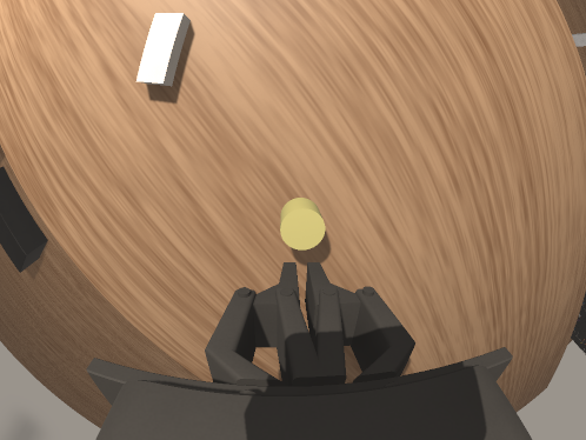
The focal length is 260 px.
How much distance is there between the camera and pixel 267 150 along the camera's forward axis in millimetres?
173

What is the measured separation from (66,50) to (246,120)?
7.55 inches

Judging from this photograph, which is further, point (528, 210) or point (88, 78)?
point (528, 210)

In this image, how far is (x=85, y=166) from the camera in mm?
167

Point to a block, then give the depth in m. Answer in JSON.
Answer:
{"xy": [162, 48], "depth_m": 0.129}

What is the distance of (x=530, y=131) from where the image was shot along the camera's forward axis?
16.8 centimetres

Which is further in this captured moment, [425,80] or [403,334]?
[425,80]

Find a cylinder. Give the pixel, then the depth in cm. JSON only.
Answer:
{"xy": [301, 224], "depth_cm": 16.7}

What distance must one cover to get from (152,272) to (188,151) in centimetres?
11.7

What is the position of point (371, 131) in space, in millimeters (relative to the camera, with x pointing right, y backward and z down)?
(57, -171, -64)

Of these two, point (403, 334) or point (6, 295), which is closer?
point (403, 334)

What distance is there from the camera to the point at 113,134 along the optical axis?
0.160m

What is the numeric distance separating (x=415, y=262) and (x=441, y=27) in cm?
20.6

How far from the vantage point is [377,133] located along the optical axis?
0.562ft

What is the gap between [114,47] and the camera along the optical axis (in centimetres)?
13.4

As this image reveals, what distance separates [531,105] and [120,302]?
0.476m

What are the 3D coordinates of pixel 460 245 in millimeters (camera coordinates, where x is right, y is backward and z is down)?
(162, -209, 23)

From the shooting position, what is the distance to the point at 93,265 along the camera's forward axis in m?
0.202

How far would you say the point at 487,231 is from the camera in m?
0.205
